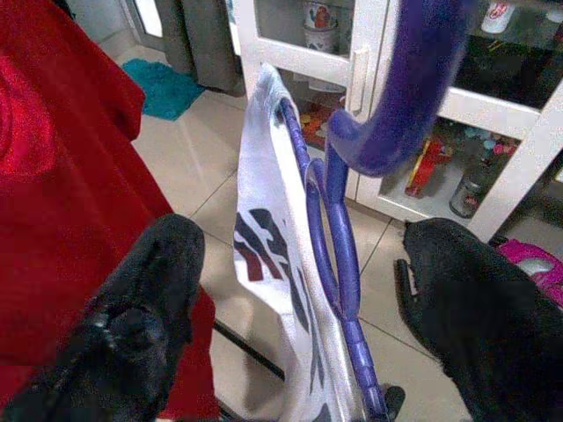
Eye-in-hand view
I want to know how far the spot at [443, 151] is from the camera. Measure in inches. The camera is 34.6 in from the spot at [443, 151].
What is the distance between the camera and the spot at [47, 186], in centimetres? Depth: 26.7 cm.
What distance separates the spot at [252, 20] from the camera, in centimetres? The camera is 79.0 cm from the spot at [252, 20].
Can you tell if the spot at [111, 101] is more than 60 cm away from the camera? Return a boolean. false
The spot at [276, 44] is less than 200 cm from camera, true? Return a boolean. true
